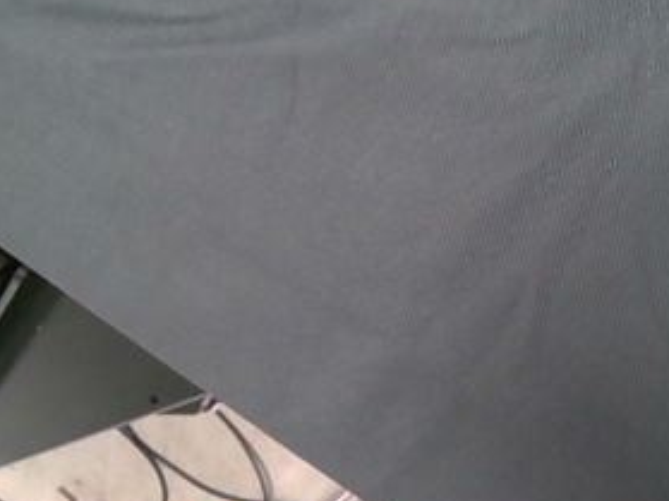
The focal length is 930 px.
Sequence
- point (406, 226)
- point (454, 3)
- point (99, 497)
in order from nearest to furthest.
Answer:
point (454, 3)
point (406, 226)
point (99, 497)

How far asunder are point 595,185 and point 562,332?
4.3 cm

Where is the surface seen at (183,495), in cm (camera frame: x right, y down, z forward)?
(-22.8, 37.2, 140.6)

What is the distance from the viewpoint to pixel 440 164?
9.85 inches

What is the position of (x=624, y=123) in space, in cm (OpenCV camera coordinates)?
(7.6, -3.3, 23.9)

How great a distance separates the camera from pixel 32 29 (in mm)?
255

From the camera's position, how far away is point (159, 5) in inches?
9.77

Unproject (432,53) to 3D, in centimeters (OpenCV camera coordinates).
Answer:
(2.6, -5.0, 24.2)

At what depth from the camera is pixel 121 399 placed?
95.4 centimetres

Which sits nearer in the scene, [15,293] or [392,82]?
[392,82]

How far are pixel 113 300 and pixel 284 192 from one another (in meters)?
0.06

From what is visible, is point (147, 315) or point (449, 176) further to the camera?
point (147, 315)

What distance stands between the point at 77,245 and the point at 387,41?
4.16 inches

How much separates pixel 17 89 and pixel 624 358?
0.18 m

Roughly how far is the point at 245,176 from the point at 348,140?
30 mm

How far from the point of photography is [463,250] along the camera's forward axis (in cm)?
25.7

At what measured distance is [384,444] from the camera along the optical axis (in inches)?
10.92

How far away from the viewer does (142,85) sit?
10.07 inches

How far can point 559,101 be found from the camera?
0.788 feet

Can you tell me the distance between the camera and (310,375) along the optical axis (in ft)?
0.90

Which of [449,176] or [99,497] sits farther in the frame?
[99,497]

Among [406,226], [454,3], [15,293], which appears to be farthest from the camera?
[15,293]
